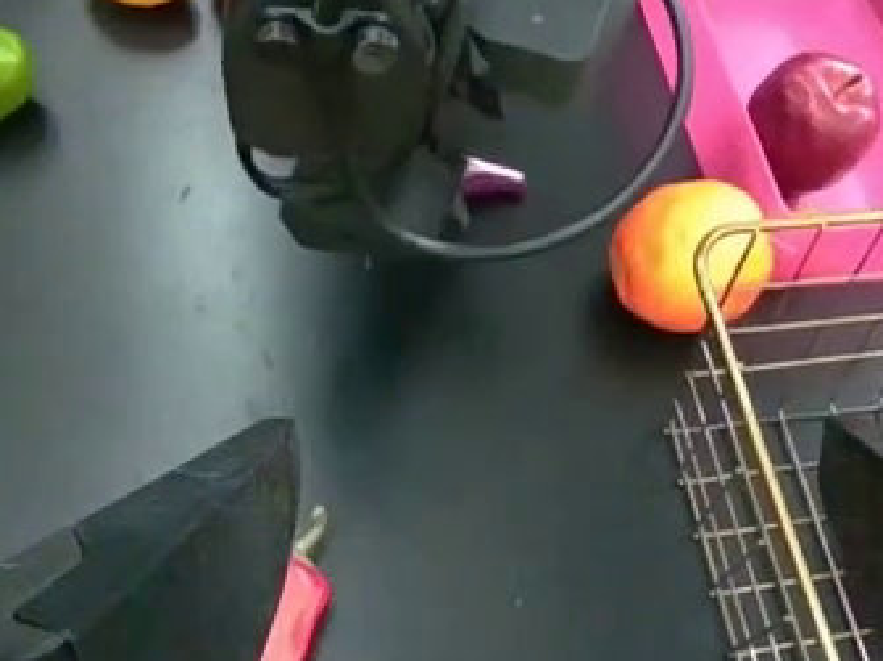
Could you tell me the side and height adjustment to line the gripper up with the dark red apple @ (x=813, y=109) (inches)?
=> right by 5.6 inches and up by 0.1 inches
Along the gripper's pointing direction, how far is the fingertip plane from the dark red apple @ (x=813, y=109) (inches)?
=> approx. 13.4 inches
